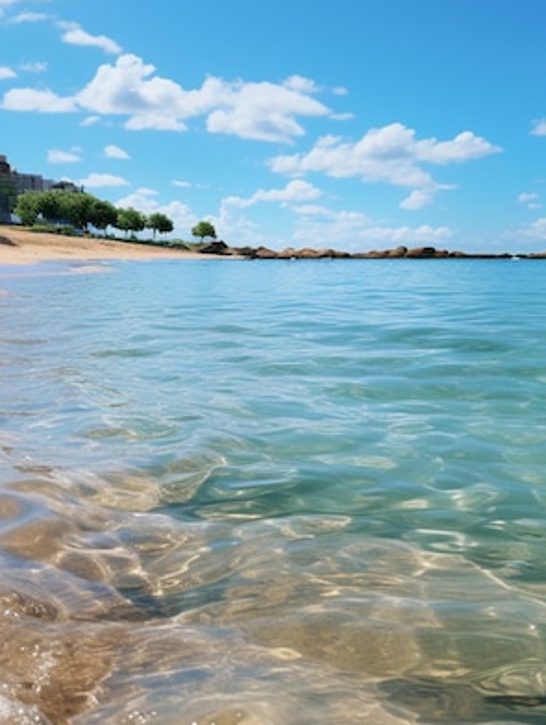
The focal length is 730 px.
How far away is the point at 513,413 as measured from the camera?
22.6ft

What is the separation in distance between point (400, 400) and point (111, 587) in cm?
492

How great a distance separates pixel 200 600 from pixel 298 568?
541 millimetres

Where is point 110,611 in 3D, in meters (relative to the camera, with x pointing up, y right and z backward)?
(-1.03, -0.67, -2.96)

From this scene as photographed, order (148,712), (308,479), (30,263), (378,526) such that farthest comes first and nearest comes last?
(30,263)
(308,479)
(378,526)
(148,712)

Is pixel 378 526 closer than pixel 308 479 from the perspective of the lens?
Yes

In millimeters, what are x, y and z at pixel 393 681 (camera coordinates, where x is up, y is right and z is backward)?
(-1099, 414, -2429)

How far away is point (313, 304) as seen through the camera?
2284 cm

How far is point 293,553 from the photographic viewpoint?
3.60m

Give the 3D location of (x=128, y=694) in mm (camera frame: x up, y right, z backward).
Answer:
(-1048, -454, -2250)

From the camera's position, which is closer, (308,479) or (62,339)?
(308,479)

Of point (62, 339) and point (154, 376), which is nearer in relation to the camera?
point (154, 376)

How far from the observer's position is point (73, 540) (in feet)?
12.0

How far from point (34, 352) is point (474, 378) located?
20.7 ft

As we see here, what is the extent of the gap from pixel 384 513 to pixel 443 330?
10740 mm

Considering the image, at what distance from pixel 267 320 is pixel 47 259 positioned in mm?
39067

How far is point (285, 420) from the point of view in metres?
6.62

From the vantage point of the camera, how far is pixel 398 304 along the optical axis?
2265 cm

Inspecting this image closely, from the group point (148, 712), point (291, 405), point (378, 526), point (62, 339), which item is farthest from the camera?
point (62, 339)

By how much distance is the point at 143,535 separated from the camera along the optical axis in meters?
3.85

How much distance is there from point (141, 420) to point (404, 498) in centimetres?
287

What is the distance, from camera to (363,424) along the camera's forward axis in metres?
6.50

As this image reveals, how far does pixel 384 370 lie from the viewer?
31.3 feet
